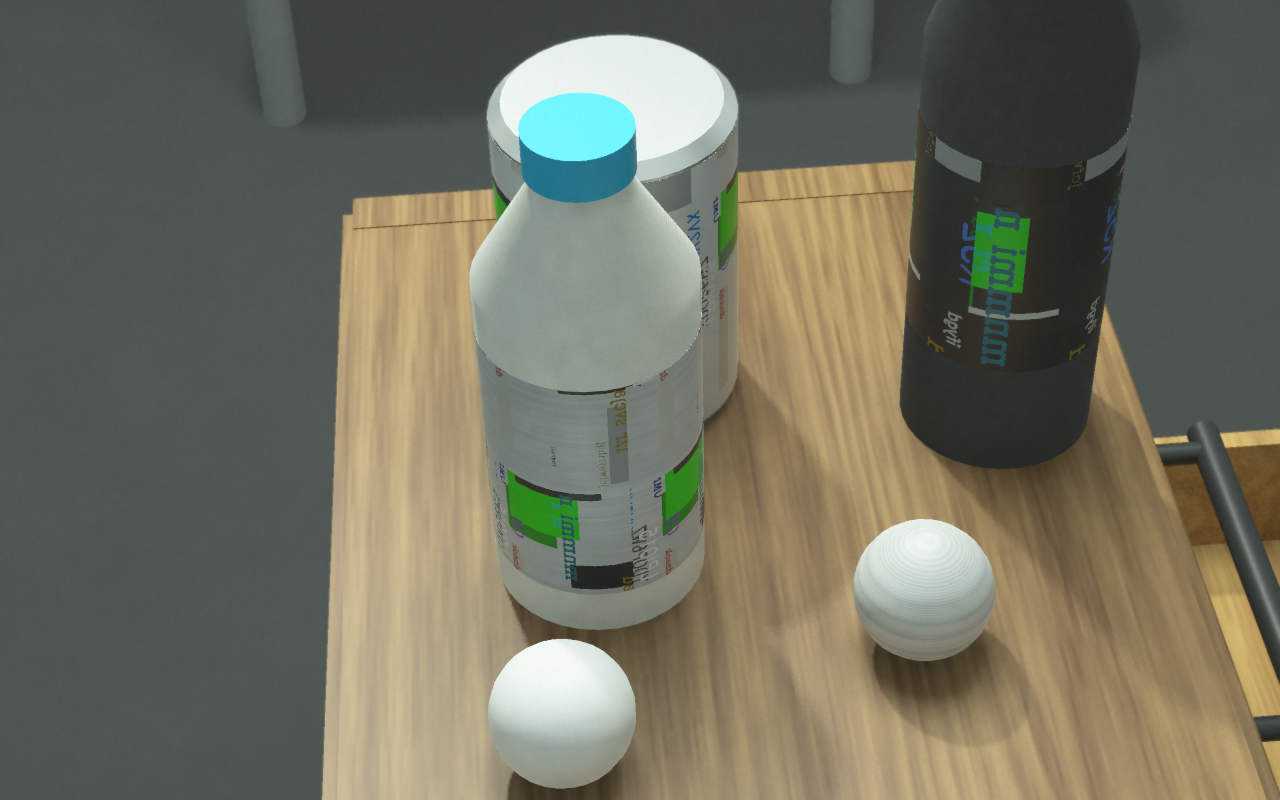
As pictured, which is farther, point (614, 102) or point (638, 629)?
point (638, 629)

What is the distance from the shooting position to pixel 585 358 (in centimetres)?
58.6

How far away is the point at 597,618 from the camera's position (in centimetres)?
65.3

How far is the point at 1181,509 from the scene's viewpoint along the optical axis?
0.90 m

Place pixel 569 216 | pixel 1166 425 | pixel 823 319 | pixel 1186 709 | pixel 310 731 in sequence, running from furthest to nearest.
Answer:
pixel 1166 425 > pixel 310 731 > pixel 823 319 > pixel 1186 709 > pixel 569 216

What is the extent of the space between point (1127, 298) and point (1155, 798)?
2.523 ft

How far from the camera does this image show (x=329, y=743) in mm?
628

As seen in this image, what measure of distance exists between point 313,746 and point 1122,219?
611mm

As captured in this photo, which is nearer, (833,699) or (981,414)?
(833,699)

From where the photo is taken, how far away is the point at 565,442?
60.7 centimetres

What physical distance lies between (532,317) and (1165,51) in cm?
104.5

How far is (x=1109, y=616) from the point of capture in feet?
2.15

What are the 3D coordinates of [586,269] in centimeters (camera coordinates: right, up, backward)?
(-1.4, 3.3, -57.9)

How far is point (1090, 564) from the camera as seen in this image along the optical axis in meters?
0.67

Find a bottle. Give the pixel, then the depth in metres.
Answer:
(590, 377), 0.591 metres

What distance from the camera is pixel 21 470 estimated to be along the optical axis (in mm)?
1258

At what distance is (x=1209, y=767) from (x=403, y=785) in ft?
0.72

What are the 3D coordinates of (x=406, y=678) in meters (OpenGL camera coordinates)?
(-0.067, -0.079, -0.644)
